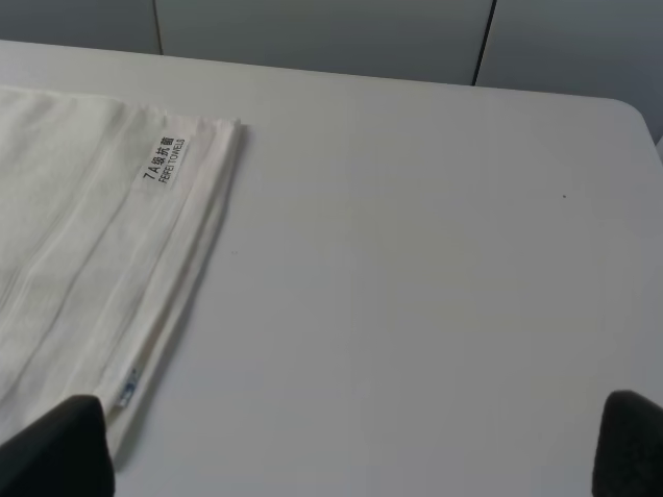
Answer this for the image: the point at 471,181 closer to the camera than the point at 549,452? No
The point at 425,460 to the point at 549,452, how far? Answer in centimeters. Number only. 7.8
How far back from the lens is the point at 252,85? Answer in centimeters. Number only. 63.1
